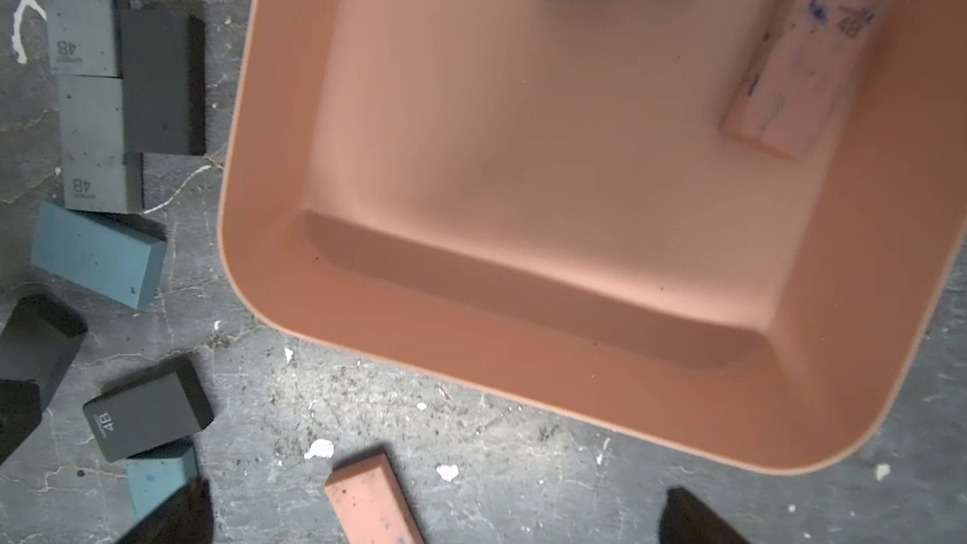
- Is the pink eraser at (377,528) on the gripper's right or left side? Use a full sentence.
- The lateral correction needed for the pink eraser at (377,528) is to the left.
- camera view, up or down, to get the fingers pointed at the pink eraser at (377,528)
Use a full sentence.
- To point straight at the pink eraser at (377,528), the robot's hand shifts in its camera picture down.
